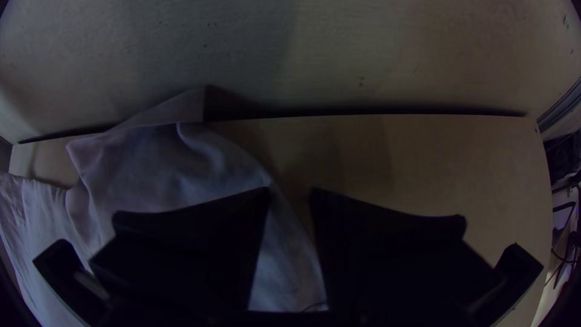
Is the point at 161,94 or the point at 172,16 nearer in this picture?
the point at 172,16

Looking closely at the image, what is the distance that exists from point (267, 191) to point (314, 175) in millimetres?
32

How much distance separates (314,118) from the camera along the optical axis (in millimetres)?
130

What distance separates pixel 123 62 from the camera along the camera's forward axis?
9.6 centimetres

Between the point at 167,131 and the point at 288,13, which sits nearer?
the point at 288,13

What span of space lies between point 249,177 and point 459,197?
0.141 m

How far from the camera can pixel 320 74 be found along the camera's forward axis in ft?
0.395

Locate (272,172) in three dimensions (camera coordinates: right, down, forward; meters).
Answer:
(-0.010, 0.020, 0.118)

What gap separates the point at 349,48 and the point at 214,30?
70 millimetres

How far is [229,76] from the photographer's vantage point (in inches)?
4.72

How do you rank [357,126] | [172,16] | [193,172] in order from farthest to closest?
[357,126], [193,172], [172,16]

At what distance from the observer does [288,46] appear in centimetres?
10.0

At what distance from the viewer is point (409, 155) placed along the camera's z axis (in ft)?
0.389

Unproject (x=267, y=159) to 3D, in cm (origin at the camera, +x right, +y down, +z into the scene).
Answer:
(-1.3, 1.2, 12.1)

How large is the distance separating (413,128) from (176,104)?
0.154m

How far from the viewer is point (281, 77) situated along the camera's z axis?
0.402 feet

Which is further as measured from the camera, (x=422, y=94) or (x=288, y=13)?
(x=422, y=94)

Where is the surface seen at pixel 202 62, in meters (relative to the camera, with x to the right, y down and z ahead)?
(-0.050, -0.044, 0.107)

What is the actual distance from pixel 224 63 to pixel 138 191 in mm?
93

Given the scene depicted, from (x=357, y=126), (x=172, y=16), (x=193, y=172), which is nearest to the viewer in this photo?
(x=172, y=16)

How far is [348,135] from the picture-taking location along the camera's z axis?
125 millimetres

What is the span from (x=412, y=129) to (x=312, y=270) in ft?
0.358

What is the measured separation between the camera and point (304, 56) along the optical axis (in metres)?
0.107
